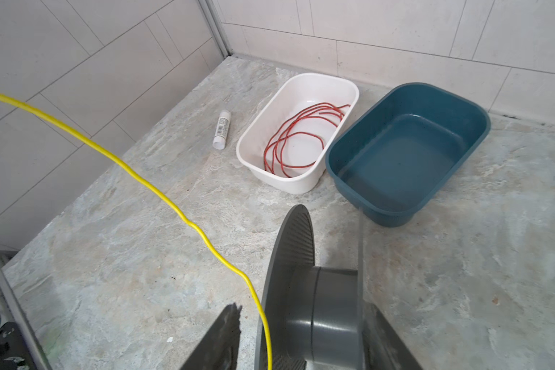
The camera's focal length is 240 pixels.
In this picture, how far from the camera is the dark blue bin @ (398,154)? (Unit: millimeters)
441 mm

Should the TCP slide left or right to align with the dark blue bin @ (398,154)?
right

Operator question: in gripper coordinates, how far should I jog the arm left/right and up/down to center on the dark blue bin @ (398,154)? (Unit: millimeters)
right 182 mm, down 74 mm

